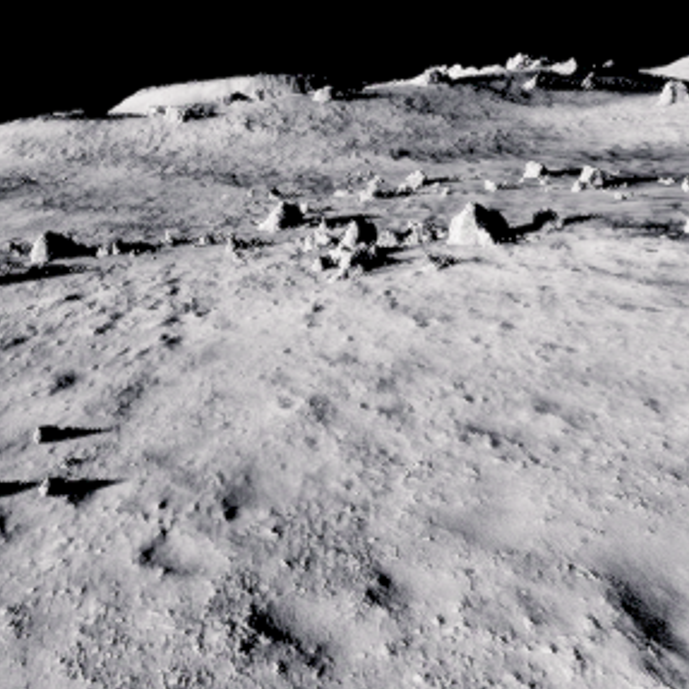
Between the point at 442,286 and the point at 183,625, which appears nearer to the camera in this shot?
the point at 183,625

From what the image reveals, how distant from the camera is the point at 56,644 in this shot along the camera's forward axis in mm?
6476

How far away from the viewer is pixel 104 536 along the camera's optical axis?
8.11 m

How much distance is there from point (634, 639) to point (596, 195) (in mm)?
30901

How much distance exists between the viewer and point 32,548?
800cm

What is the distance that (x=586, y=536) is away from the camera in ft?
24.5

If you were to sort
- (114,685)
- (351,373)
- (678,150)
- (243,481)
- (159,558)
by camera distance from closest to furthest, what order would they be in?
(114,685) → (159,558) → (243,481) → (351,373) → (678,150)

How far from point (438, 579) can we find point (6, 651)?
3.74 metres

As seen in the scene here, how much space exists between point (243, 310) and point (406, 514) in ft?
33.7

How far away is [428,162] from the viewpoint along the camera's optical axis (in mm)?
68362

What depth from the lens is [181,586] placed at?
23.5 feet

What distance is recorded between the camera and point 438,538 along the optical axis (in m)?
7.67

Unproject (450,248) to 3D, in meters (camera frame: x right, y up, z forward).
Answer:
(2.78, 2.73, 21.73)

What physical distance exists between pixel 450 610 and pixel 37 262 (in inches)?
1144

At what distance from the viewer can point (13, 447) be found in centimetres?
1079

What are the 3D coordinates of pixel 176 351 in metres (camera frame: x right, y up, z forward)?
(-3.36, -0.12, 14.88)

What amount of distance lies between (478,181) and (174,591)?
149ft

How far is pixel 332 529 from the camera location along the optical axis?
26.1 ft

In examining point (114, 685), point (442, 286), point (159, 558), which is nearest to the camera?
point (114, 685)

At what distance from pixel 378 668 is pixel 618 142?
76987mm

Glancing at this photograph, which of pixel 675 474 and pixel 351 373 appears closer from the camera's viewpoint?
pixel 675 474

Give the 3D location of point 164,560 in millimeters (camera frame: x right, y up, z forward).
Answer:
(-1807, -2102, 7596)

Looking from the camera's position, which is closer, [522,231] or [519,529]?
[519,529]
